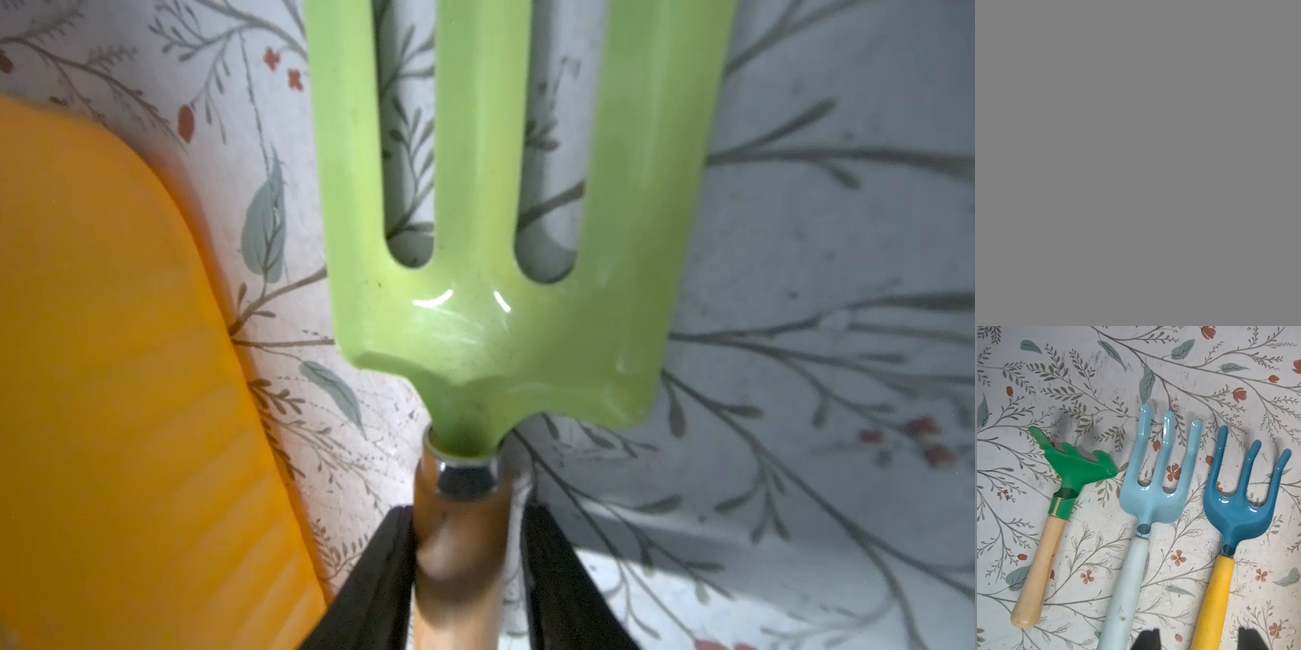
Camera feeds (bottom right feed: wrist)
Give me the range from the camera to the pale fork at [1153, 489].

approximately 255 mm

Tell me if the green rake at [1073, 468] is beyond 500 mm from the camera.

no

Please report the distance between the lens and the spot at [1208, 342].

approximately 274 mm

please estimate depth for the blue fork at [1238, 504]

approximately 241 mm

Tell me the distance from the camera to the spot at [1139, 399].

approximately 276 mm

